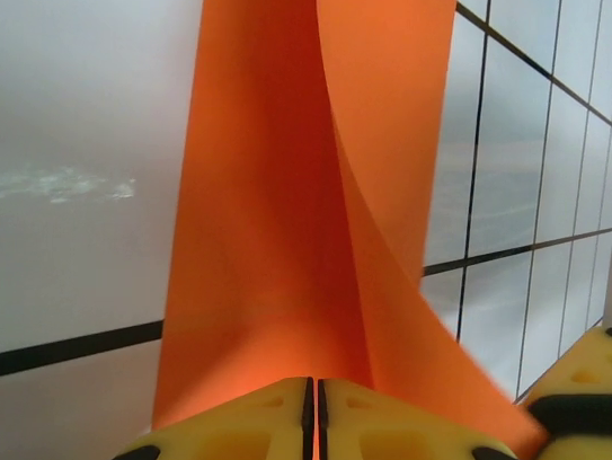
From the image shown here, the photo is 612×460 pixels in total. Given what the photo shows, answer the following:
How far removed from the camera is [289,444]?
0.065 metres

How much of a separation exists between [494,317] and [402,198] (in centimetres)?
11.9

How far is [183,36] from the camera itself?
3.45 inches

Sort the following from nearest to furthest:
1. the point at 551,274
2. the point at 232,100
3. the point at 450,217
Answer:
the point at 232,100, the point at 450,217, the point at 551,274

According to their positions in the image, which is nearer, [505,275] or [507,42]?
[507,42]

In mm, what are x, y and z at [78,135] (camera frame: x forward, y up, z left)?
(76, 16, 39)

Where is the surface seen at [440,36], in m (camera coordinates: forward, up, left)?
(0.158, 0.069, -0.048)

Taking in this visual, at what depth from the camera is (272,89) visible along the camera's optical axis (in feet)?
0.341

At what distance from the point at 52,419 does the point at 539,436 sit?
0.091m

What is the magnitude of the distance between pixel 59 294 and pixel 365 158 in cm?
8.9

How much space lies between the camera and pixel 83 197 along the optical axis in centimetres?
7.8

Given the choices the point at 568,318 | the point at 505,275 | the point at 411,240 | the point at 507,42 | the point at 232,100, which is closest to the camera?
the point at 232,100

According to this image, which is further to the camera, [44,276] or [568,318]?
[568,318]

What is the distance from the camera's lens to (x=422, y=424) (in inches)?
2.76

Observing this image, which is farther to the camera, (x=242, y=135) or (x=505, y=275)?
(x=505, y=275)

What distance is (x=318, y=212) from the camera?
12.0 centimetres

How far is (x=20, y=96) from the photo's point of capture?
0.069m

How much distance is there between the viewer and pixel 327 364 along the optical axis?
12.7 cm

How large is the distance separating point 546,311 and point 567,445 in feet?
0.866

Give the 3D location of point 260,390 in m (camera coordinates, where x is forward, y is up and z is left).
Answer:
(0.083, -0.030, 0.008)

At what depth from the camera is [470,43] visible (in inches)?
6.99

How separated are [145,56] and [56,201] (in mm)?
31
